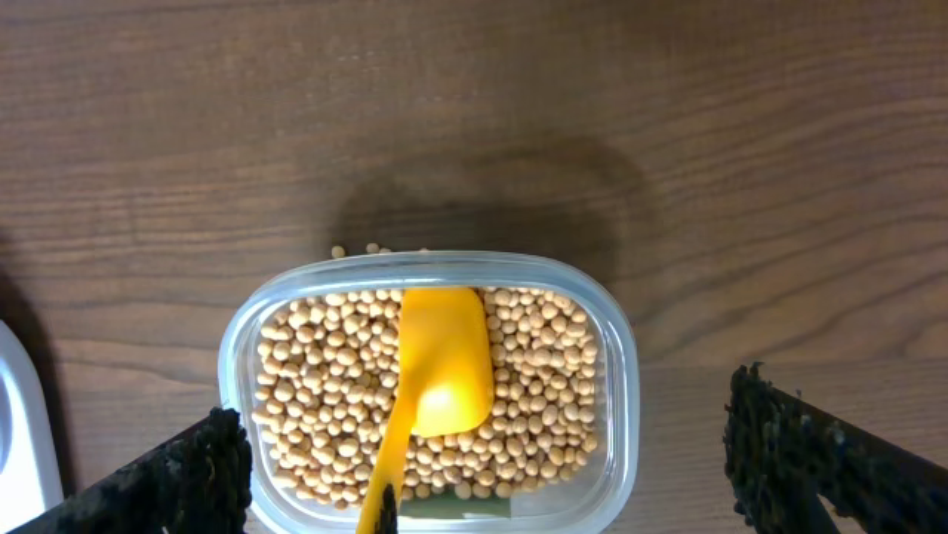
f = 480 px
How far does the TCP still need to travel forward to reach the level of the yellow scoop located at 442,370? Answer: 3.0 inches
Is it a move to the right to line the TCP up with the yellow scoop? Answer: nope
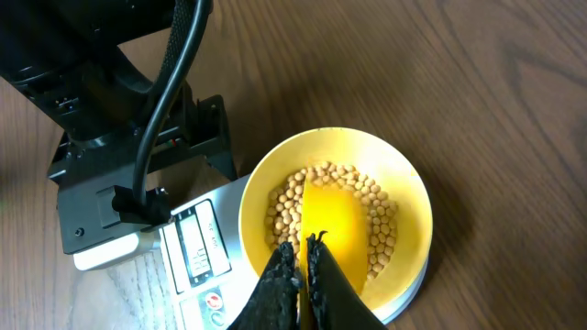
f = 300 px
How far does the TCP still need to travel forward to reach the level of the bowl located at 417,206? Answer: 3.2 inches
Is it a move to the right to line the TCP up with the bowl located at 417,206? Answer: yep
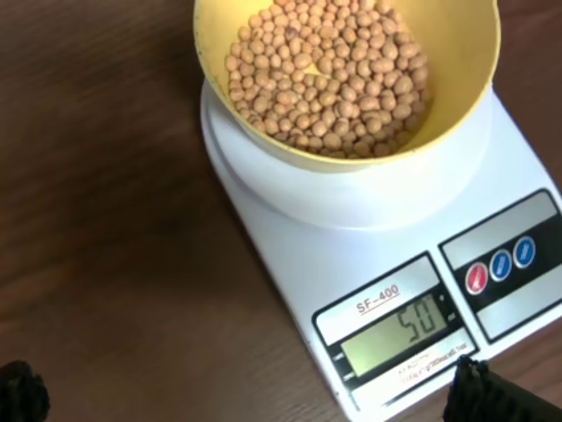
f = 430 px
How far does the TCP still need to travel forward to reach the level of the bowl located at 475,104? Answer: 3.8 inches
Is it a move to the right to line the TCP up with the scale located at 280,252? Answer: yep
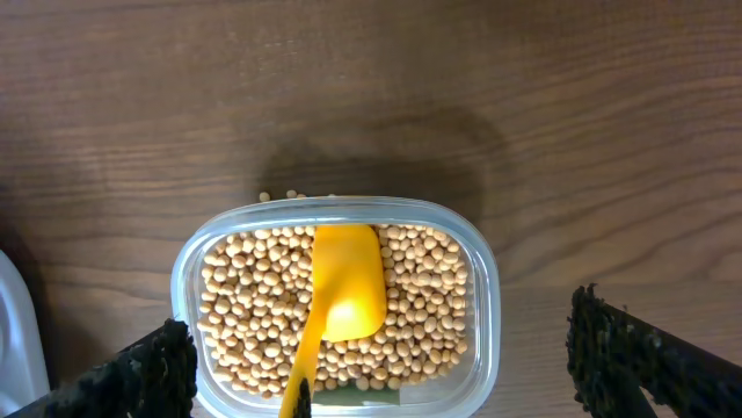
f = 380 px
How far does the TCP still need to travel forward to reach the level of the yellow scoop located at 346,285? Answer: 3.0 inches
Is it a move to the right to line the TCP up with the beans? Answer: yep
